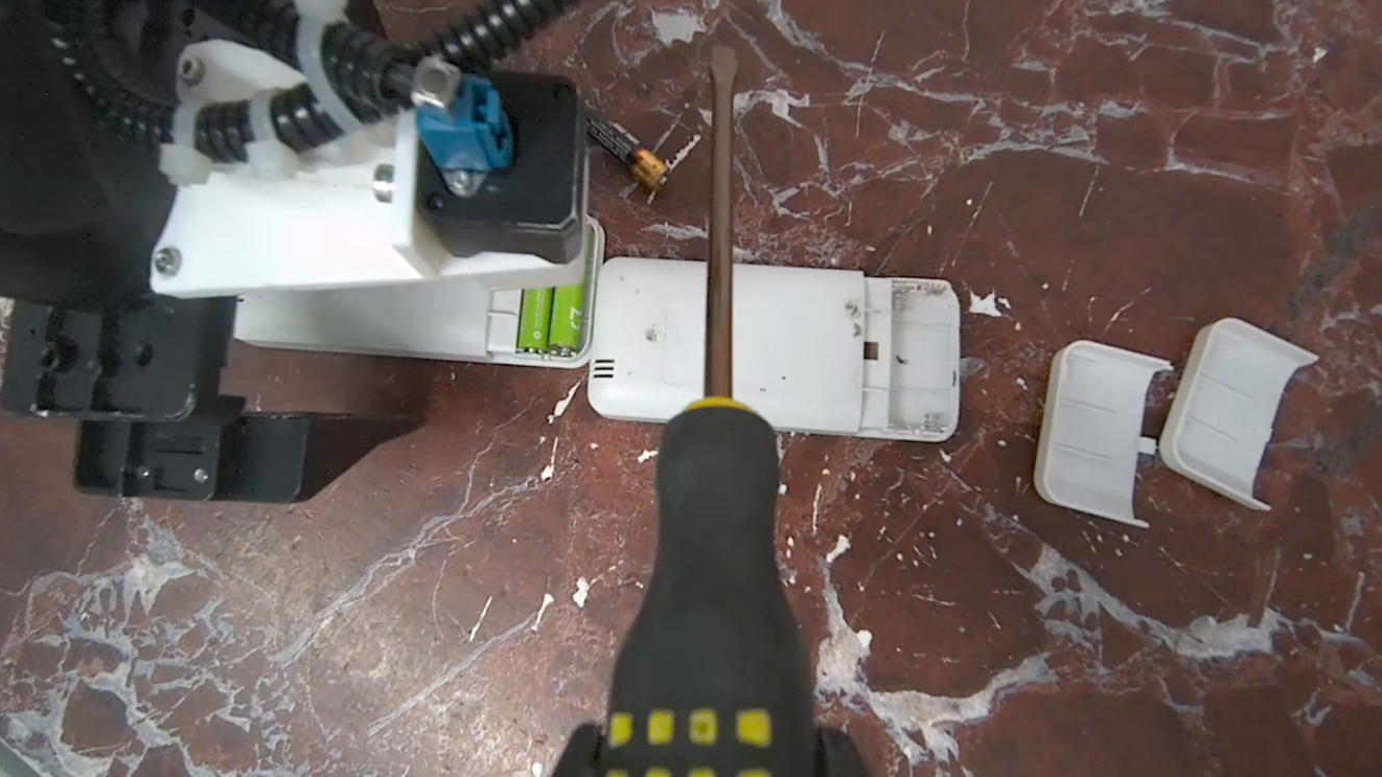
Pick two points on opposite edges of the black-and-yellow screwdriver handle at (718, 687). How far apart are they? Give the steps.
True size ≈ 2.1 cm
Edges: (612, 689), (810, 686)
Size in the image = sqrt((810 - 612)^2 + (689 - 686)^2) = 198 px
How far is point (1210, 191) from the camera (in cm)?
26.9
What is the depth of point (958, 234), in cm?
26.7
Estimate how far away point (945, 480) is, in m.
0.253
